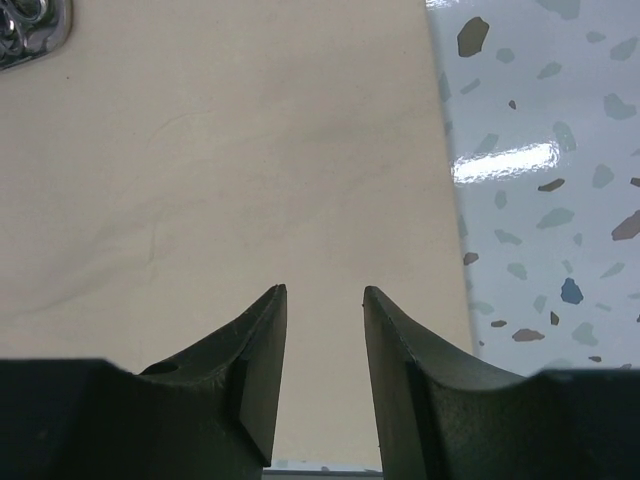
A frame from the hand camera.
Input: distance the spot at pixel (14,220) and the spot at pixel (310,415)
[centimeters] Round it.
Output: That's roughly 30 cm.
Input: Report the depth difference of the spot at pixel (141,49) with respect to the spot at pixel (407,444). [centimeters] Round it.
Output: By about 17 cm.
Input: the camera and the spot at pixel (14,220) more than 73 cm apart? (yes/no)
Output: no
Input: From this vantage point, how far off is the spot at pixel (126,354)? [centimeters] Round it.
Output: It's 37 cm away.
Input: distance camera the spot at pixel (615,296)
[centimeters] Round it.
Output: Estimated at 25 cm.
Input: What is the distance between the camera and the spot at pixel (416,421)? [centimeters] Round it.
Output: I'd say 6 cm.
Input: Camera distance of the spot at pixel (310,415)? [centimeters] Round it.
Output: 36 cm.
